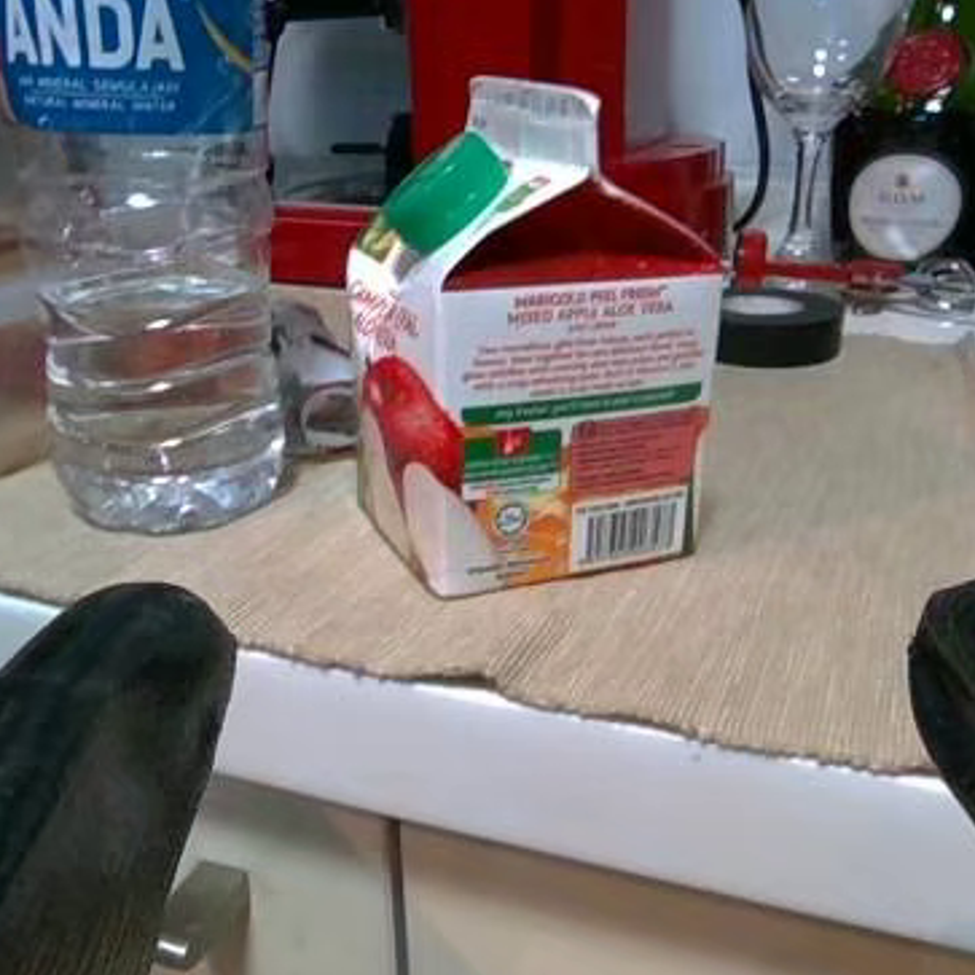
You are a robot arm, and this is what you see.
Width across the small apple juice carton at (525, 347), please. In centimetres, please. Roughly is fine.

8 centimetres.

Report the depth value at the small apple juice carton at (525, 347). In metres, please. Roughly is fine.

0.23 metres.

